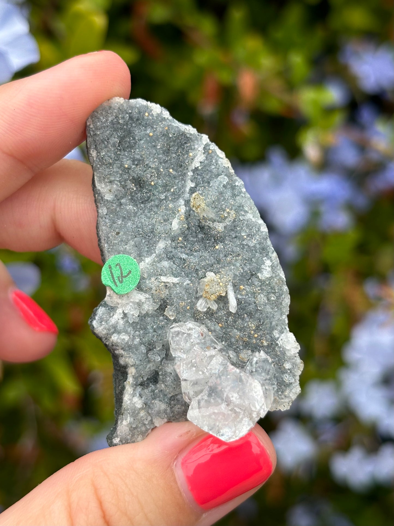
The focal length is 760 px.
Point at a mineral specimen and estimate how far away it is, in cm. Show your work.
Position in the image: (186, 280)
Edges: (139, 101), (226, 437)
Size in pixels = √((226 − 139)² + (437 − 101)²) = 347 px
Actual size ≈ 6.5 cm
Distance = focal length × actual size / size in pixels = 760 × 6.5 / 347 = 14.2 cm
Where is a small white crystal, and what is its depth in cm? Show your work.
Position in the image: (219, 382)
Edges: (171, 325), (253, 424)
Size in pixels = √((253 − 171)² + (424 − 325)²) = 129 px
Actual size ≈ 2.3 cm
Distance = focal length × actual size / size in pixels = 760 × 2.3 / 129 = 13.6 cm
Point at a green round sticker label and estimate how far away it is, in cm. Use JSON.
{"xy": [121, 273], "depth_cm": 14.2}
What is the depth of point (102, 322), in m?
0.14
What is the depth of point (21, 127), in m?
0.15
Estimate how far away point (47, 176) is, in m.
0.18
